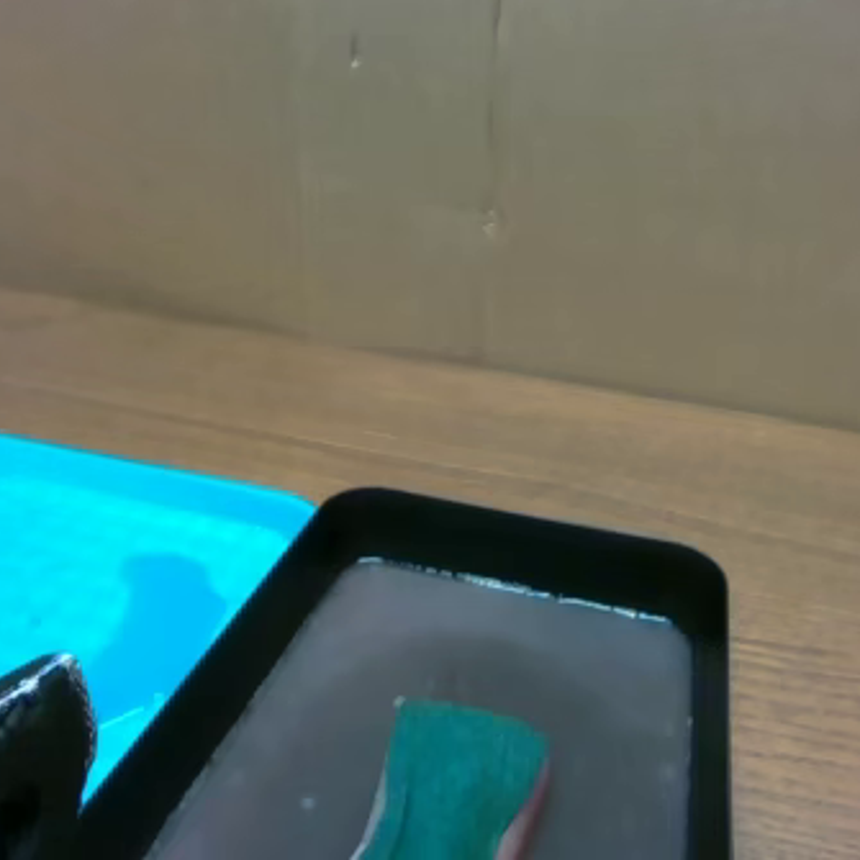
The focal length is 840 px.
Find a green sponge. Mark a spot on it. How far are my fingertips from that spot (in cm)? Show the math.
Where the fingertips would meet: pixel (483, 700), depth ≈ 9.5 cm
Green sponge: pixel (468, 761), depth ≈ 29.9 cm
Forward = object depth - fingertip depth = 29.9 - 9.5 = 20.4 cm
Right of the fingertips ≈ -0.6 cm
Down from the fingertips ≈ 9.7 cm
Total distance = √(forward² + right² + down²) = √(20.4² + (-0.6)² + 9.7²) = 22.6 cm
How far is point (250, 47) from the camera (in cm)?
59.7
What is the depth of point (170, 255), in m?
0.702
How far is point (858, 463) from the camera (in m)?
0.549
